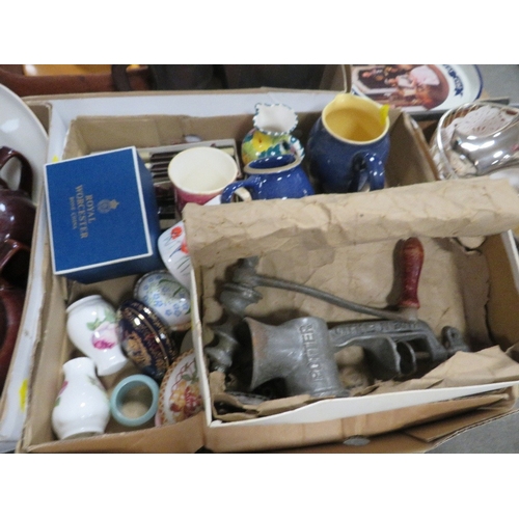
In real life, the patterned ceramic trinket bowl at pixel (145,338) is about 87 millimetres long.
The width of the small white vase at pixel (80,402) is 53 millimetres.
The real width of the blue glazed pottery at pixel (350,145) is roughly 107 millimetres.
